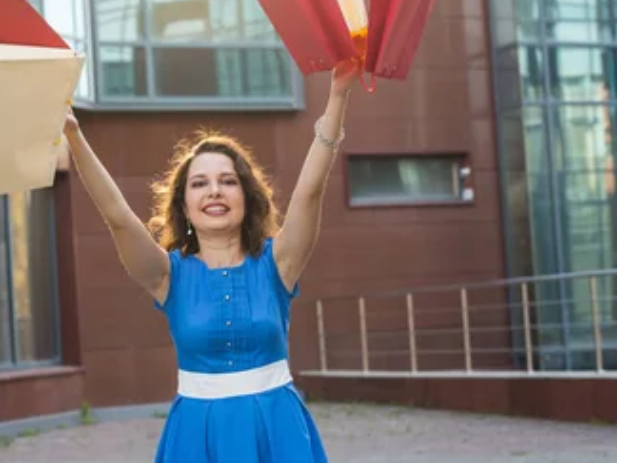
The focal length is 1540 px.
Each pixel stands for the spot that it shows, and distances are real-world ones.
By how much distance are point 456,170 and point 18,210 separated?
6.40m

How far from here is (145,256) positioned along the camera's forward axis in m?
4.15

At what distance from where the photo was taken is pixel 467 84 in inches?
828

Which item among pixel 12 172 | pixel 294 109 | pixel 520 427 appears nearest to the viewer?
pixel 12 172

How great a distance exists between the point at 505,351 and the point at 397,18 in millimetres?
15582

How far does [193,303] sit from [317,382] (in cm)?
1536

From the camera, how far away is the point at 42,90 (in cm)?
355

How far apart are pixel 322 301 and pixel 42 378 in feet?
13.9

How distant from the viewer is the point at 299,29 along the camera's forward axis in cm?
396

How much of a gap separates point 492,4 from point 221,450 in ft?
57.5

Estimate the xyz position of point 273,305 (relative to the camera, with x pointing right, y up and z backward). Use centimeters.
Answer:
(-10, -20, -419)

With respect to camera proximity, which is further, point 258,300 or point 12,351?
point 12,351

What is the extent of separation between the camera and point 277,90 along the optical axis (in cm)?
1937

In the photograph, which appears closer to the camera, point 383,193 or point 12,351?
point 12,351

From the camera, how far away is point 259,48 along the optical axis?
19208 mm

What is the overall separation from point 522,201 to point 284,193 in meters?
3.20

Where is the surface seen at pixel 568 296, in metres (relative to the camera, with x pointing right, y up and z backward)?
(3.26, -0.81, -19.58)

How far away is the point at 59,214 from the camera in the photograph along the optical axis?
59.9 feet

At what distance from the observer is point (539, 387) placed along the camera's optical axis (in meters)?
16.1

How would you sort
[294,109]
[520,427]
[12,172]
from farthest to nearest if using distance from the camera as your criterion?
[294,109]
[520,427]
[12,172]

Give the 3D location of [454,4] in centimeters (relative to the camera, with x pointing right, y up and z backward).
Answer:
(197, 307, -2099)

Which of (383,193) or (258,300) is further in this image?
(383,193)

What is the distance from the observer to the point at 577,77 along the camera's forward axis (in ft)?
66.1
